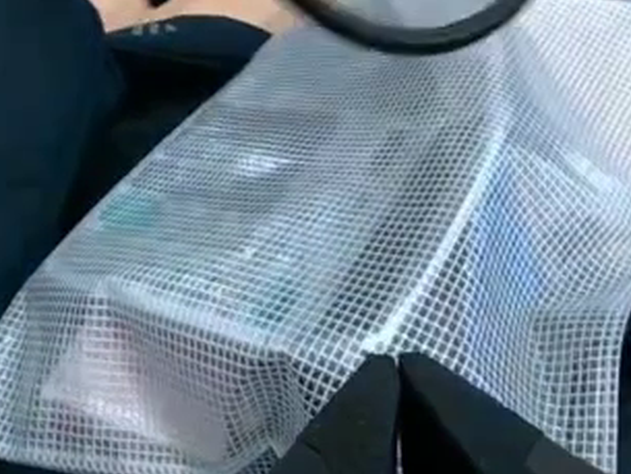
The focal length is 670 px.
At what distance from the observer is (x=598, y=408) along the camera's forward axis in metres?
0.176

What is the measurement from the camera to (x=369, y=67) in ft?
0.938

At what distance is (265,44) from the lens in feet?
1.084

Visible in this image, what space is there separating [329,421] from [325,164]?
0.179 meters

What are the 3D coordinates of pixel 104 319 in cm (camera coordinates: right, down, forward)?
(-6.9, 2.7, 22.1)

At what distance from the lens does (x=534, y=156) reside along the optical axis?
233 mm

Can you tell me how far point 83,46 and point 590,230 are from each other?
0.222m

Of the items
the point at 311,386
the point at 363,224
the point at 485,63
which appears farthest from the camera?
the point at 485,63

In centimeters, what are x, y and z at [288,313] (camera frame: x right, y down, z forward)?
(-0.8, 2.3, 19.6)

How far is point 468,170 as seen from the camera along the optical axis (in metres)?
0.213

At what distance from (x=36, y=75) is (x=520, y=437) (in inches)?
10.55

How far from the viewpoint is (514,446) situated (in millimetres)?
70

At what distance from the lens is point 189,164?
0.271 metres

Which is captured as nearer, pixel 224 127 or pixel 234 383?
pixel 234 383

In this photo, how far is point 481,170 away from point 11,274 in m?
0.173

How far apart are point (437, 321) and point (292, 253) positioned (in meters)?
0.059

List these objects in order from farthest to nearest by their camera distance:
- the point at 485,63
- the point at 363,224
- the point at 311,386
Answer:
the point at 485,63 > the point at 363,224 > the point at 311,386

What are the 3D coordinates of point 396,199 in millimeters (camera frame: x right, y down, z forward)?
(26, -12, 217)

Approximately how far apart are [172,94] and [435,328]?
0.201 meters

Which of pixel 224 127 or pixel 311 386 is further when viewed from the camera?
pixel 224 127

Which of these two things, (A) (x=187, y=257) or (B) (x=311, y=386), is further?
(A) (x=187, y=257)

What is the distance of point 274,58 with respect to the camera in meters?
0.314

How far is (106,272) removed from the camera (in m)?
0.233
